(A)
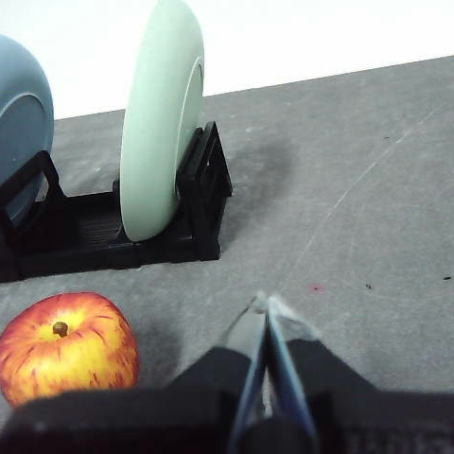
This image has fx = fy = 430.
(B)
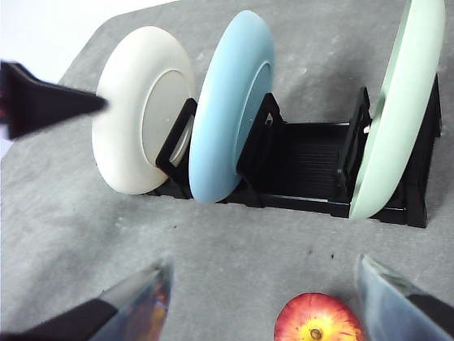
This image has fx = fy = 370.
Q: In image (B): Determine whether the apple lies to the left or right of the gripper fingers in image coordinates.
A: Right.
